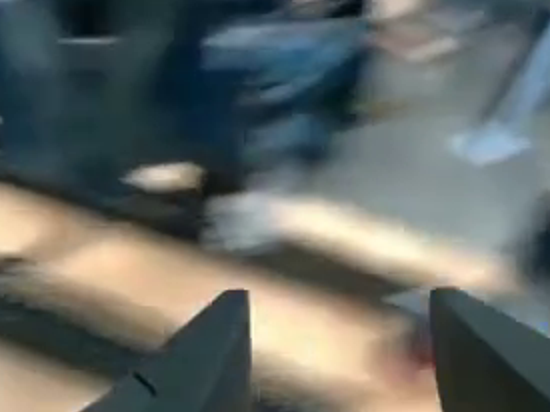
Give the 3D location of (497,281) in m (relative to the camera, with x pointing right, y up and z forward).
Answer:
(0.300, -0.101, 0.864)

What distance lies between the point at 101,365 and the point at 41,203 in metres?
0.250

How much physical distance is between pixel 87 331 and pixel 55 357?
0.032 metres

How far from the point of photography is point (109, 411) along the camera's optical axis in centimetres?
6.6

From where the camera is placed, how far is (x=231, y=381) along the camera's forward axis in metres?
0.083

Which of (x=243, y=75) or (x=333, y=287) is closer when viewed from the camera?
(x=243, y=75)

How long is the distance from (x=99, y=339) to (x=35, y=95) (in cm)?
37.4

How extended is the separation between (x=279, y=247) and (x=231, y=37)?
57.2 cm

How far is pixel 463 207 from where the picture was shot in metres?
3.025

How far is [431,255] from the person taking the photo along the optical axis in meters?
0.860

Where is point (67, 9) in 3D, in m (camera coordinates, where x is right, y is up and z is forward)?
(-0.059, 0.056, 0.184)

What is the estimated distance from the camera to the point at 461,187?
3.213 m

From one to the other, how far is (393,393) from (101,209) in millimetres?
368

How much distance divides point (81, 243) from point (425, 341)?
0.369 m

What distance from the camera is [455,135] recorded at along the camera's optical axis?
3.668m

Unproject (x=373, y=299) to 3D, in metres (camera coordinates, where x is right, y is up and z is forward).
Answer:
(0.111, -0.105, 0.727)

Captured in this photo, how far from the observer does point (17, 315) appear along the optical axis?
0.524m

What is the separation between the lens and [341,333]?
68.0cm

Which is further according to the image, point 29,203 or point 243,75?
point 29,203

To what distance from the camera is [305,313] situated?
0.690 m

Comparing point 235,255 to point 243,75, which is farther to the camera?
point 235,255
